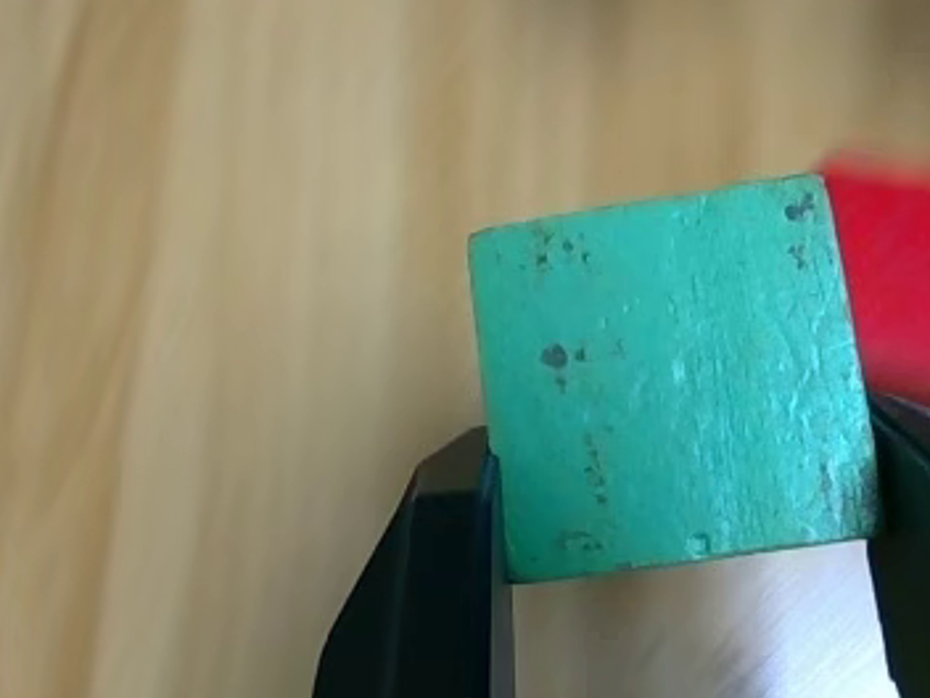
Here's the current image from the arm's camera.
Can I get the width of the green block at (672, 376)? Side to side, the width of the green block at (672, 376) is about 42 millimeters.
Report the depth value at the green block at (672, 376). In this image, the depth of the green block at (672, 376) is roughly 118 millimeters.
